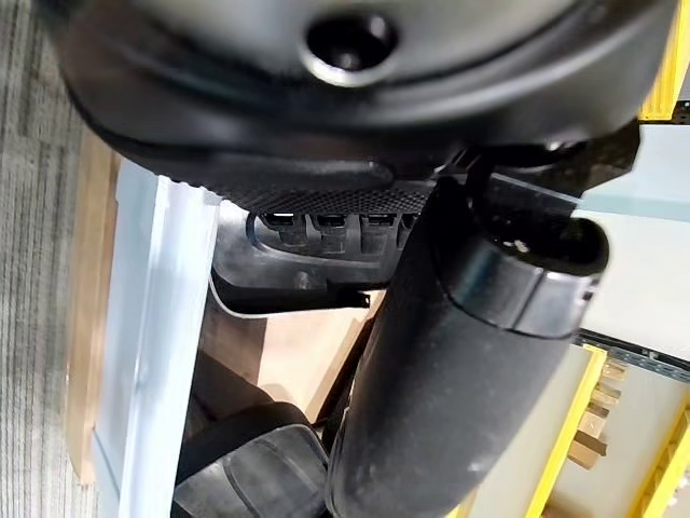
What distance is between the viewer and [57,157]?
1.514 ft

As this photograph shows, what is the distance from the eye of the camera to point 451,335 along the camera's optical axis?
6.5 centimetres

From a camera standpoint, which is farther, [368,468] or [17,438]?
[17,438]

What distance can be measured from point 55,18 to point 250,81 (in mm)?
25

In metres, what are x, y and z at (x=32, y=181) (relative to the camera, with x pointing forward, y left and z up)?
(0.452, 0.458, 0.127)

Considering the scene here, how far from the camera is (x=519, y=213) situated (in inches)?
2.47

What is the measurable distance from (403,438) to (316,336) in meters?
0.28

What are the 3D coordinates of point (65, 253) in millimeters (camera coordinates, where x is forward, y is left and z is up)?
(499, 452, 30)

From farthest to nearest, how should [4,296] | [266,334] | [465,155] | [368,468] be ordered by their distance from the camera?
[4,296] > [266,334] > [368,468] > [465,155]

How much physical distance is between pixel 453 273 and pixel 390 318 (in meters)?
0.02

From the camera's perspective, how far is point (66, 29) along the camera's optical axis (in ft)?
0.14

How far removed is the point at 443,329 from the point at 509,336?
0.01 meters

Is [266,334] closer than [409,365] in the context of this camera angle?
No

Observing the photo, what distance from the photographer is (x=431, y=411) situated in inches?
2.88

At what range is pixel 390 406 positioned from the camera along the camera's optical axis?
0.256ft

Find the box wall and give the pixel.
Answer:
[163, 323]

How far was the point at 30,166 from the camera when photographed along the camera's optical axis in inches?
17.56

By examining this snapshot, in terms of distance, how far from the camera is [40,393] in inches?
20.82
